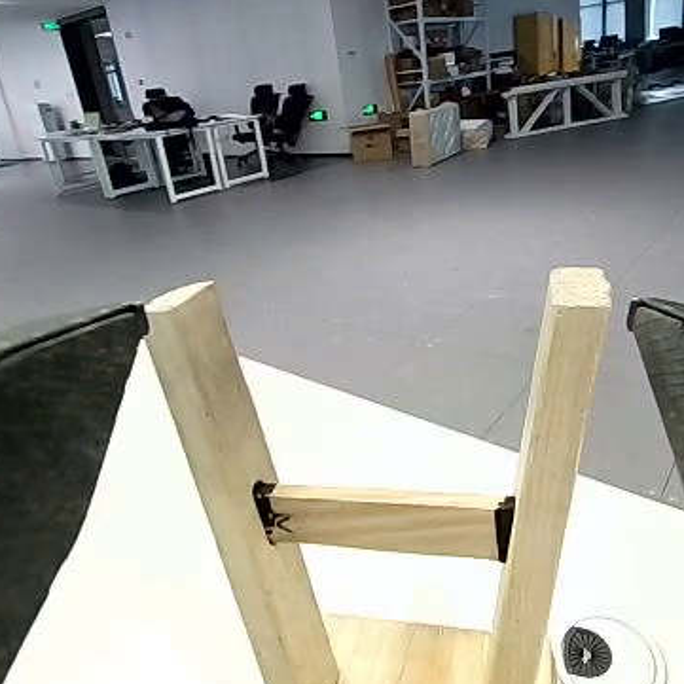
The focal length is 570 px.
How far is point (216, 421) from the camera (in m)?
0.178
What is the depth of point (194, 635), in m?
0.334
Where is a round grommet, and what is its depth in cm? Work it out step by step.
Pixel: (590, 656)
Endpoints: (558, 664), (666, 664)
Size in pixels = 666 - 558 = 108 px
True size ≈ 5.0 cm
Depth = focal length · true size / size in pixels = 570 · 5.0 / 108 = 26.4 cm
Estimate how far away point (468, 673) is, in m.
0.252
